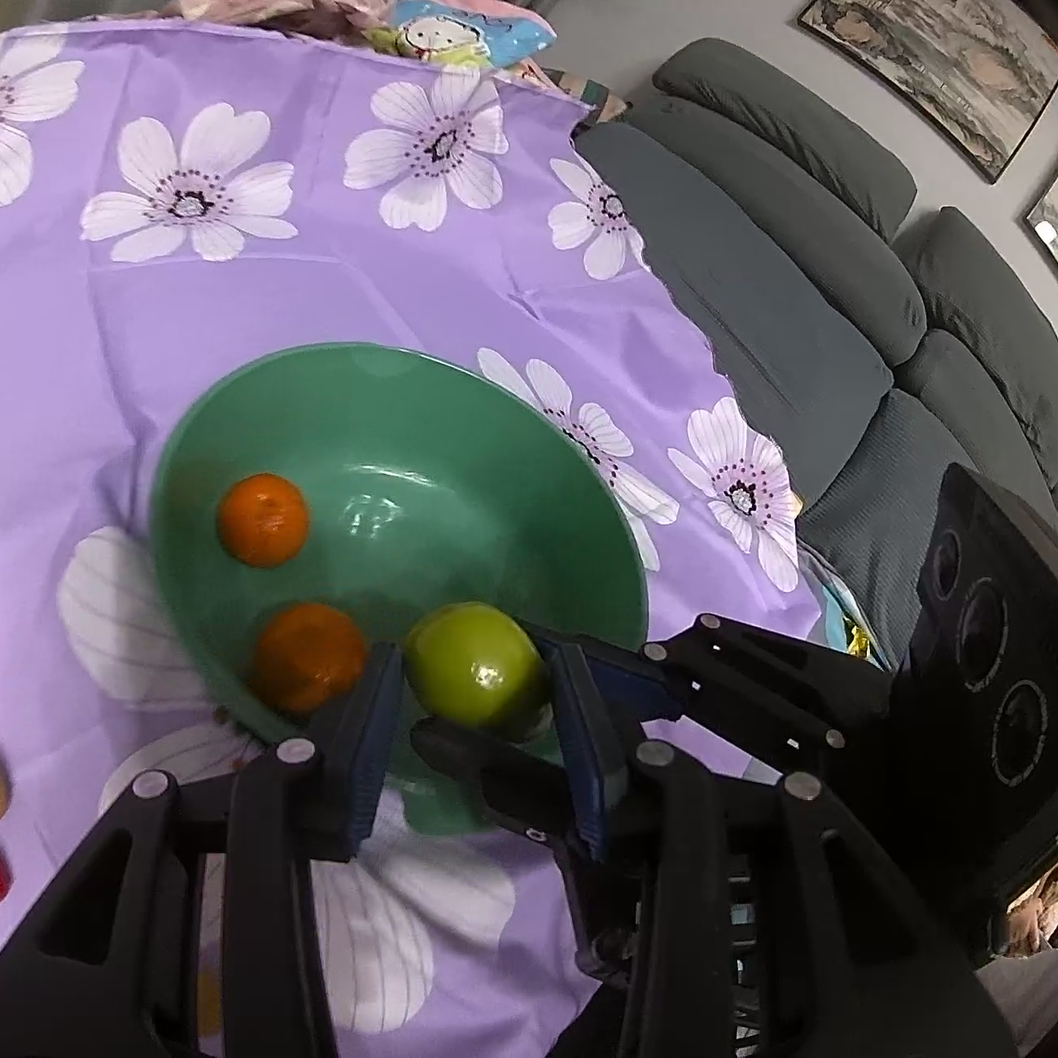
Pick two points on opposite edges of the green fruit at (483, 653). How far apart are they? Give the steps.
Physical span ≈ 2.9 cm
Edges: (462, 723), (497, 610)
Span in pixels = √((497 - 462)² + (723 - 610)²) = 118 px
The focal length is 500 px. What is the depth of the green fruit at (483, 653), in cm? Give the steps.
Distance = focal length · physical span / span in pixels = 500 · 2.9 / 118 = 12.3 cm
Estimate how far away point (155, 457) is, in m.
0.214
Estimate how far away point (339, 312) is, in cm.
37.3
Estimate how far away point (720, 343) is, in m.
0.592
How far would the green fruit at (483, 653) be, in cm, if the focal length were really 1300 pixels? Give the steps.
Distance = focal length · physical span / span in pixels = 1300 · 2.9 / 118 = 31.9 cm
